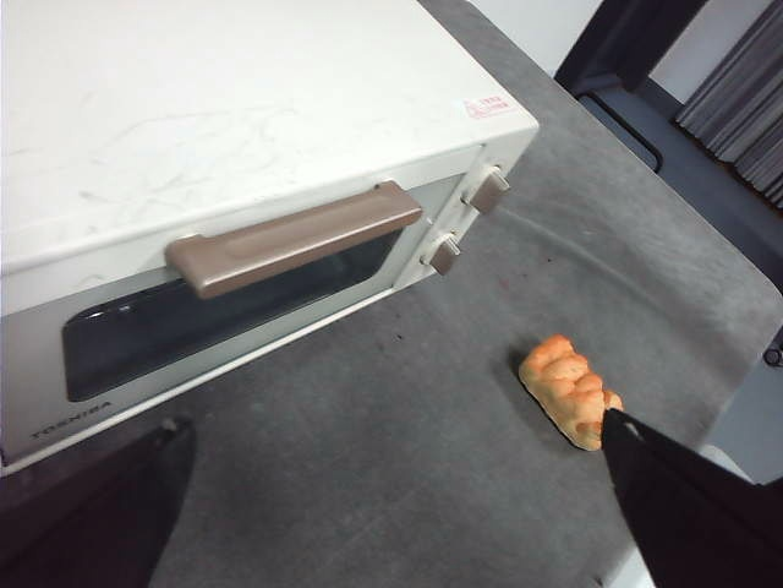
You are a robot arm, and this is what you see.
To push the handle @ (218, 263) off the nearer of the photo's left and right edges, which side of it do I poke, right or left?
Right
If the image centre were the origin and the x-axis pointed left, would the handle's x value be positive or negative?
Positive
